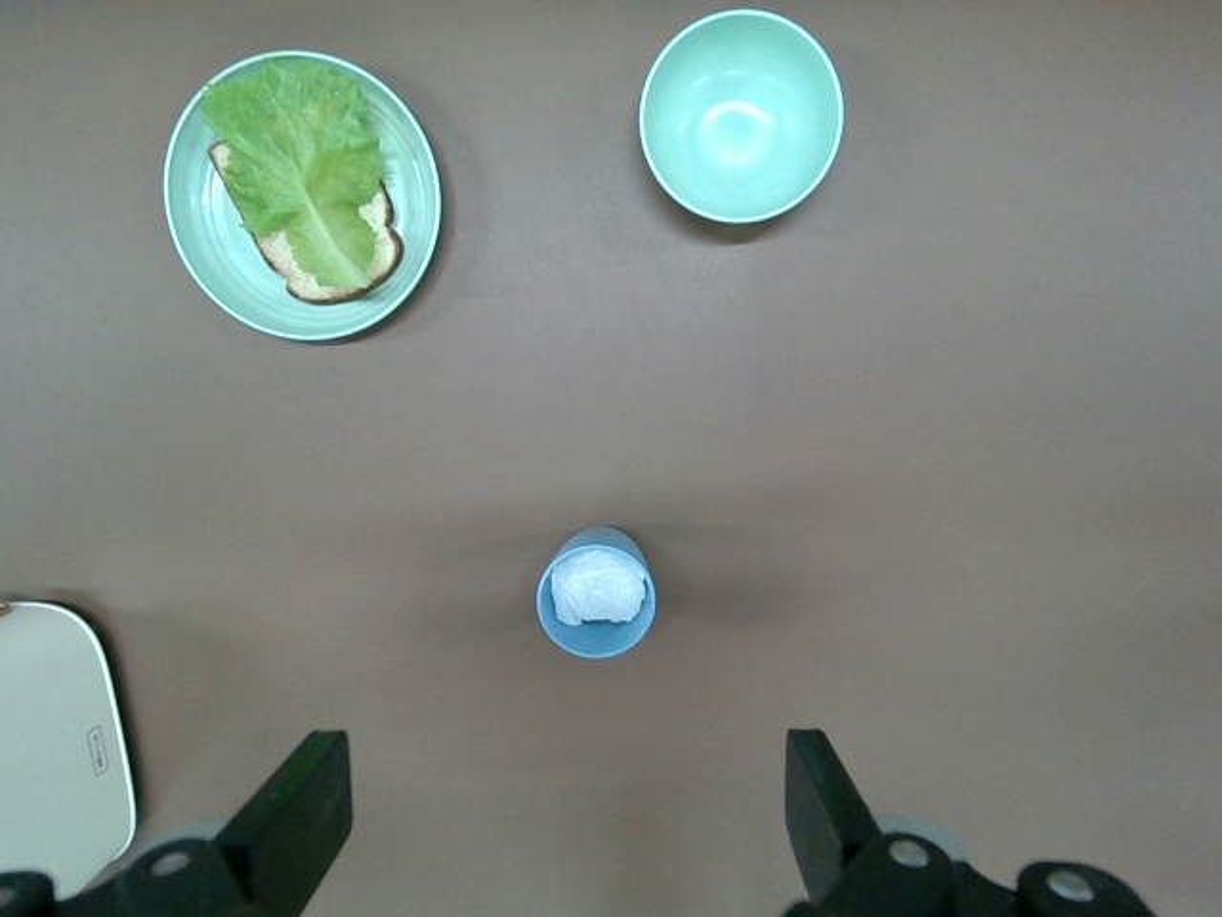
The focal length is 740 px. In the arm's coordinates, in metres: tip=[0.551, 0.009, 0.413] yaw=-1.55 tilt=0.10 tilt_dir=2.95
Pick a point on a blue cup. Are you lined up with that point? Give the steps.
Blue cup: pixel (596, 639)
Spot straight below the gripper: (614, 447)
Error right in the image ~ -0.013 m
Error up in the image ~ -0.123 m
Image right, in the arm's axes = (cos(yaw), sin(yaw)) = (cos(-1.55), sin(-1.55)) = (0.021, -1.000)
Image up, in the arm's axes = (-sin(yaw), cos(yaw)) = (1.000, 0.021)
Move = error right * image right + error up * image up = -0.013 * (0.021, -1.000) + (-0.123) * (1.000, 0.021) = (-0.123, 0.010) m
New position = tip + move = (0.551, 0.009) + (-0.123, 0.010) = (0.428, 0.019) m
Distance to move = sqrt((-0.123)**2 + 0.010**2) = 0.123 m
Lined up (within 0.02 m)? 0.123 >= 0.02, so no
